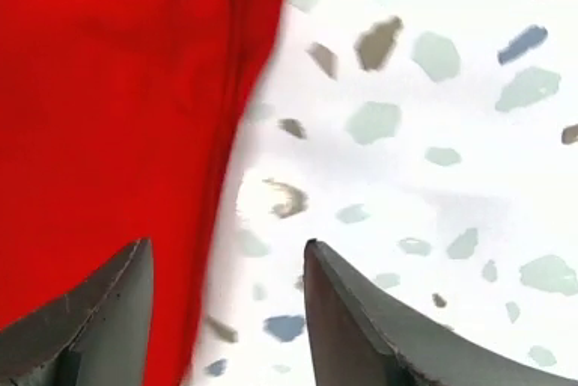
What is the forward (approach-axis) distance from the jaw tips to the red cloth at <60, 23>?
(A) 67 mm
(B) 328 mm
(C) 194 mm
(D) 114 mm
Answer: D
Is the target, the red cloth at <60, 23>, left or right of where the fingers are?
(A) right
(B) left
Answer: B
